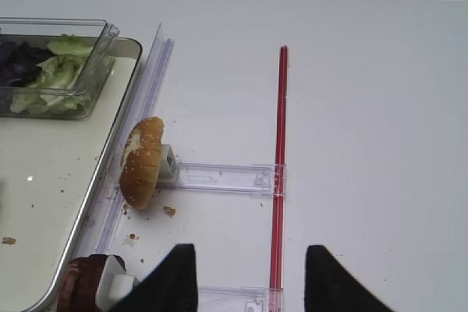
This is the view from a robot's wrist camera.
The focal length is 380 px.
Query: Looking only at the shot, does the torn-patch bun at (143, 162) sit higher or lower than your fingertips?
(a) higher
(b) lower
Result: (a) higher
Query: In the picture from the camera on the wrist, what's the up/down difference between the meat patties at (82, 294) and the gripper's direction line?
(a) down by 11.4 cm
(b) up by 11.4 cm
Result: (a) down by 11.4 cm
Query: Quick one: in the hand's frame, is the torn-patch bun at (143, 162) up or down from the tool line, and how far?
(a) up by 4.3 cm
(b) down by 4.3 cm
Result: (b) down by 4.3 cm
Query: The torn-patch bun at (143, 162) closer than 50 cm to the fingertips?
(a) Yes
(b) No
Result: (a) Yes
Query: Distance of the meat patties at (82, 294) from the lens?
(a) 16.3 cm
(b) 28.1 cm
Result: (b) 28.1 cm
